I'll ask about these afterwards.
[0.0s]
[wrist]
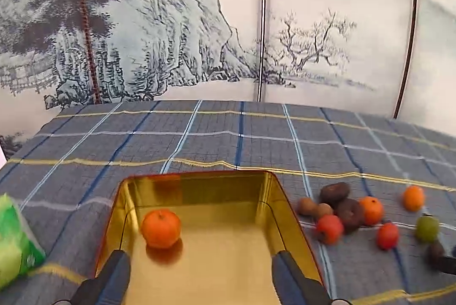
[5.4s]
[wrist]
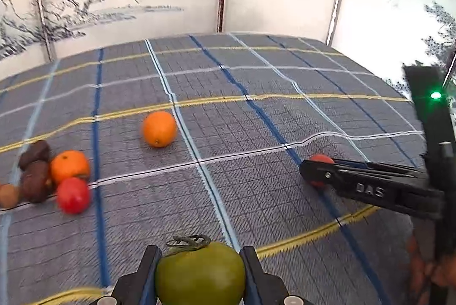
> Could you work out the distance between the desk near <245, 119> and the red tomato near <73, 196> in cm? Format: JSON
{"answer_cm": 21.8}
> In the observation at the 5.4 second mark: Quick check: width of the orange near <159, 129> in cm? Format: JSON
{"answer_cm": 3.7}
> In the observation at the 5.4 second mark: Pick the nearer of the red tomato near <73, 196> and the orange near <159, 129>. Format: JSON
{"answer": "red tomato"}
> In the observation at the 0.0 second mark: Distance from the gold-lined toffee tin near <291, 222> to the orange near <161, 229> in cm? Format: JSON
{"answer_cm": 12.7}
